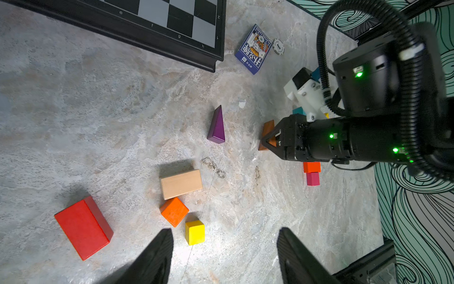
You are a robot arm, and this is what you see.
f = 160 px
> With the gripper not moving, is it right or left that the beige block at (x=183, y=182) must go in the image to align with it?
Right
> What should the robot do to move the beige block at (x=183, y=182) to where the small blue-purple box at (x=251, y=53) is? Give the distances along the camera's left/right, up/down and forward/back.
Right 119mm, up 234mm, forward 100mm
